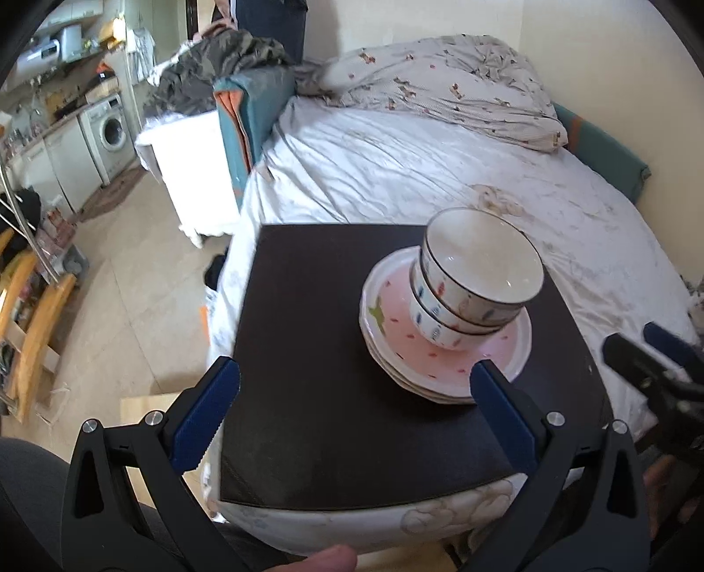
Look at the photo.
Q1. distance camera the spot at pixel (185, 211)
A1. 87.6 centimetres

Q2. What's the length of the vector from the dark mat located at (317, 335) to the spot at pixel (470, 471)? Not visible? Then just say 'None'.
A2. 22.3 centimetres

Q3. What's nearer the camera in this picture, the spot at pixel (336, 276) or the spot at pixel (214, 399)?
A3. the spot at pixel (214, 399)

